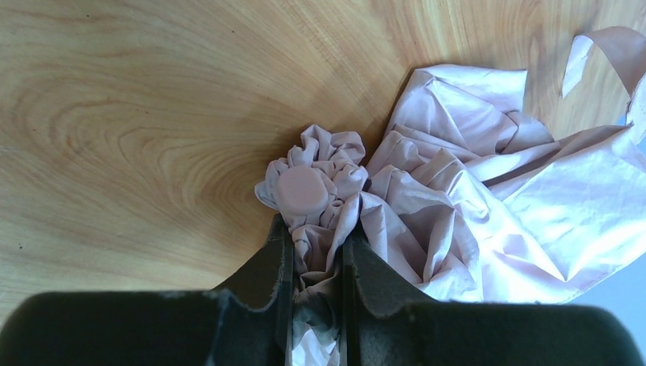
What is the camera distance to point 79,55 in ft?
0.282

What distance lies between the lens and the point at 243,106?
0.406 feet

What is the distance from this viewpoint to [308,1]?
0.119 metres

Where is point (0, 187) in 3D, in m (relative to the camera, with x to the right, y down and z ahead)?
(-0.082, 0.001, 0.090)

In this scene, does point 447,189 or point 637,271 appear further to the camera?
point 637,271

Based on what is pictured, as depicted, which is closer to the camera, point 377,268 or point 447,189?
point 377,268

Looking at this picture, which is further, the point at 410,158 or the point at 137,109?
the point at 410,158

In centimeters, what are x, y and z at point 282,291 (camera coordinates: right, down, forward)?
(-0.9, 2.3, 7.7)

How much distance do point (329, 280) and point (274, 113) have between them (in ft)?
0.213

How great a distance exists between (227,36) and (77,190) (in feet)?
0.207

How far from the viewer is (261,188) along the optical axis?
136mm

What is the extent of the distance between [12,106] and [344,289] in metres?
0.090

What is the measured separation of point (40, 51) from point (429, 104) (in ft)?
0.515

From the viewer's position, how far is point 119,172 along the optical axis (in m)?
0.108

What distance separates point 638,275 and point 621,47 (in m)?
0.565

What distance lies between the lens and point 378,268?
0.092 metres

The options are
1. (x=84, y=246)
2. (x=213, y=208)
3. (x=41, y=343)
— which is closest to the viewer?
(x=41, y=343)

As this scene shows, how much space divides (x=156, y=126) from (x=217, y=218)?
0.048 metres

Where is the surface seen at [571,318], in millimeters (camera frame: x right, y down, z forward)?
(23, 13, 33)

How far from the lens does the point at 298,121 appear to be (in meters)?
0.144

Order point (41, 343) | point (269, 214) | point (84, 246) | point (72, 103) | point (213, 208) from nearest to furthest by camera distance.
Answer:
1. point (41, 343)
2. point (72, 103)
3. point (84, 246)
4. point (213, 208)
5. point (269, 214)

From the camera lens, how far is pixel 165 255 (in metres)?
0.136

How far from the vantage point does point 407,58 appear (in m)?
0.168
